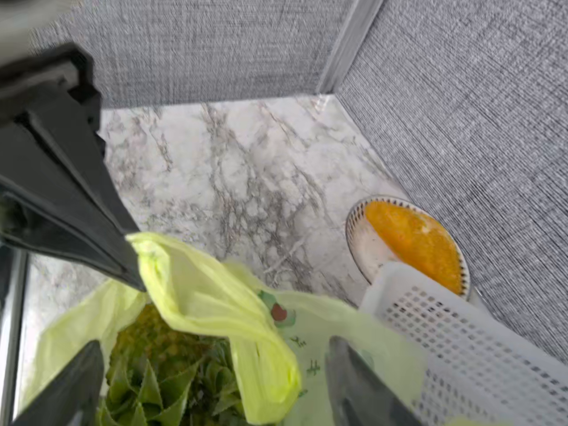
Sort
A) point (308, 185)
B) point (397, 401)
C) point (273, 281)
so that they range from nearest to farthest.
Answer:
point (397, 401)
point (273, 281)
point (308, 185)

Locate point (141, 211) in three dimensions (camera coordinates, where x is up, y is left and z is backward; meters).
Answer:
(0.002, 0.253, -0.492)

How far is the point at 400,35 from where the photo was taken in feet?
2.280

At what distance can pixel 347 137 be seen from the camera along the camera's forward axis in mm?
768

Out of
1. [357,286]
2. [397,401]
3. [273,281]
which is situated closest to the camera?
[397,401]

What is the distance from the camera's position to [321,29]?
29.53 inches

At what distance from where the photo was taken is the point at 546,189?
1.811 ft

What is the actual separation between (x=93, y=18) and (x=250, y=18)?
33.1cm

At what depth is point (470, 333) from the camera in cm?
47.3

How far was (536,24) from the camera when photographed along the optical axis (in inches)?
20.33

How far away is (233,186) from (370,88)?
1.442 ft

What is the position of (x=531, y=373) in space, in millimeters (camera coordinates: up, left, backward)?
(-182, -295, -469)

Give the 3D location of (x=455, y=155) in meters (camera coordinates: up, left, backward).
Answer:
(0.106, -0.314, -0.652)

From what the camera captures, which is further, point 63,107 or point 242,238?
point 242,238

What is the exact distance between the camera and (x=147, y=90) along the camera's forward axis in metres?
0.655

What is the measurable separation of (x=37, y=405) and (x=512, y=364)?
54.7 centimetres

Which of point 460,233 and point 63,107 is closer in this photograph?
point 63,107

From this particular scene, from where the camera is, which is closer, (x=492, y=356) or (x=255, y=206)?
(x=492, y=356)

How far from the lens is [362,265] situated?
0.566 meters

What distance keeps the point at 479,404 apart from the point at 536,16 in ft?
1.734

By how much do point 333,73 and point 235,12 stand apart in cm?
33.0

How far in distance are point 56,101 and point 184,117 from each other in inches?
22.67

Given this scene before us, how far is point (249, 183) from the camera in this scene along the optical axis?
0.602 meters
